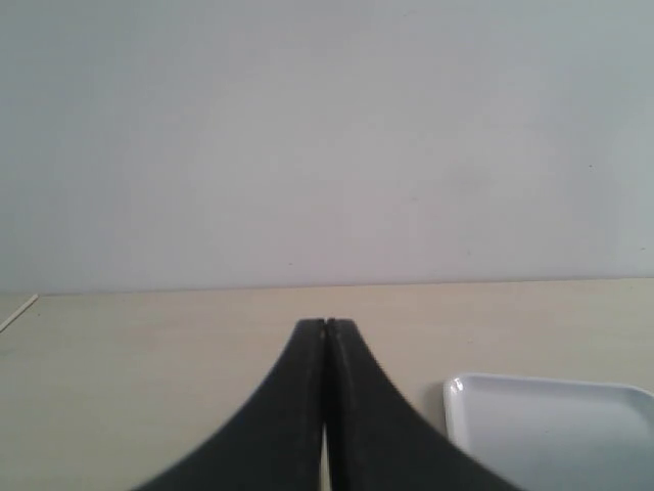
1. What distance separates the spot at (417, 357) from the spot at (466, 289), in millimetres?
Close to 187 millimetres.
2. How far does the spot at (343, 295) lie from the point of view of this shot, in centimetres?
Somewhere near 68.5 centimetres.
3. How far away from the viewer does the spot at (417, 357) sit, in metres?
It's roughly 0.541 metres from the lens.
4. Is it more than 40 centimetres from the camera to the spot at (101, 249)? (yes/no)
yes
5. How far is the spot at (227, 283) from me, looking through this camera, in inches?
Depth: 27.9 inches.
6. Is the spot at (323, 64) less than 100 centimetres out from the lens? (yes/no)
yes
